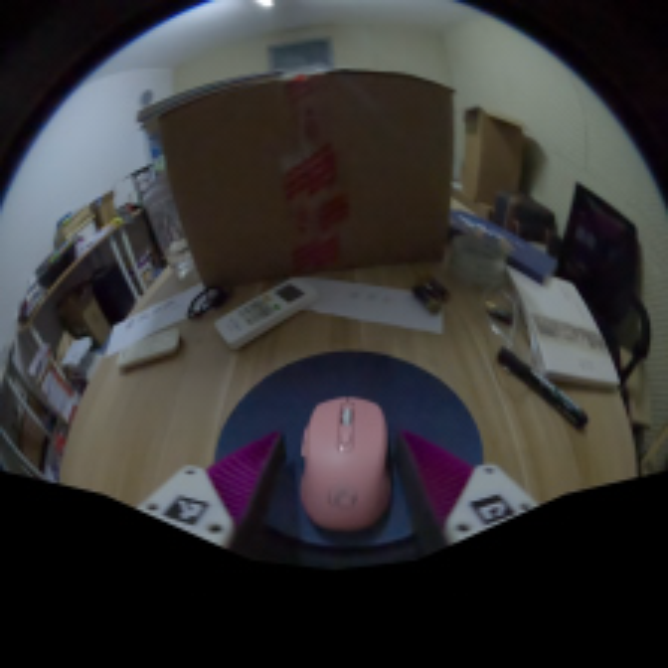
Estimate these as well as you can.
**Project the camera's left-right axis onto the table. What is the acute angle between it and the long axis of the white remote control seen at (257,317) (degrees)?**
about 41°

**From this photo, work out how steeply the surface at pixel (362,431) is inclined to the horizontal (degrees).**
about 17°

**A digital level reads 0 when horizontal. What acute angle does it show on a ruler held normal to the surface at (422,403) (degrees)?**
about 89°

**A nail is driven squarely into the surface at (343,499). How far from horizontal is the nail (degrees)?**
about 67°

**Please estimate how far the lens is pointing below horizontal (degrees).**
about 44°

